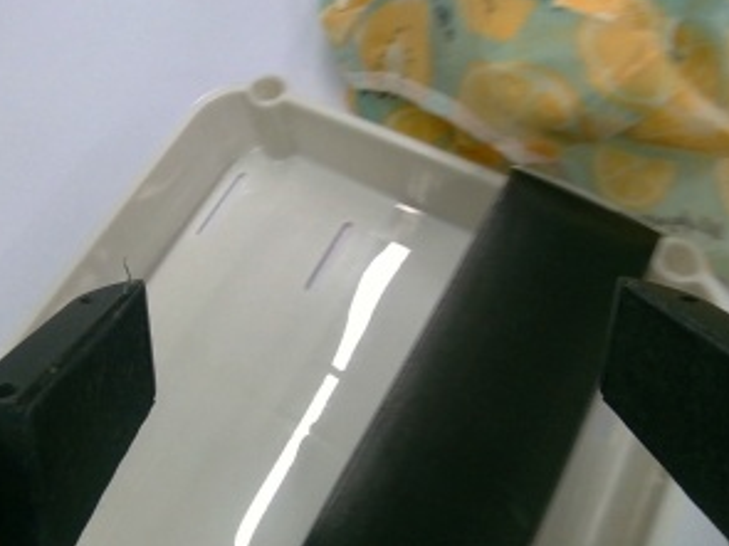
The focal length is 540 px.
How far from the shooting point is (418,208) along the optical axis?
0.232m

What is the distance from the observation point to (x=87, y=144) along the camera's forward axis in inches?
9.89

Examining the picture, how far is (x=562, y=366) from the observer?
155 millimetres

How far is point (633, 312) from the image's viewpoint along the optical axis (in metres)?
0.091

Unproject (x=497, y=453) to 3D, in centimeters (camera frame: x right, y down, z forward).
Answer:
(3.5, 4.8, 14.5)

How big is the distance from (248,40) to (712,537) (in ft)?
0.937

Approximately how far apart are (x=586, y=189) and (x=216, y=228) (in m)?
0.146

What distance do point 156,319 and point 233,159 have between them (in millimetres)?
80

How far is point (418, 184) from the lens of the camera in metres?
0.219

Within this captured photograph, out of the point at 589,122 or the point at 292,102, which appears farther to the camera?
the point at 292,102

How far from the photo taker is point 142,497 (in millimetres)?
188

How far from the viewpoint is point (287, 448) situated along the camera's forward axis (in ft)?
0.638

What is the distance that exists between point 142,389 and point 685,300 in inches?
3.56

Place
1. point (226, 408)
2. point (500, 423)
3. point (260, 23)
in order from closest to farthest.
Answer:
1. point (500, 423)
2. point (226, 408)
3. point (260, 23)

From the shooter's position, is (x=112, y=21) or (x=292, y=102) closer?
(x=292, y=102)

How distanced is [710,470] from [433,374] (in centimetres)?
8.2

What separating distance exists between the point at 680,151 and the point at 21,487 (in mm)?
193

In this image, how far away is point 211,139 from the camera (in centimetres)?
22.4

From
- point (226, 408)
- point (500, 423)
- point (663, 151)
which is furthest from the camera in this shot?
point (226, 408)

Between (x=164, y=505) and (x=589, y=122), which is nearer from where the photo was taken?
(x=589, y=122)

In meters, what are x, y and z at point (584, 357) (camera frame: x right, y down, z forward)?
(0.061, 0.024, 0.156)

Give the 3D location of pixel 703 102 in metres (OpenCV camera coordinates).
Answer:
(0.098, -0.050, 0.164)

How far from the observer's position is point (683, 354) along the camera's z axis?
0.265ft
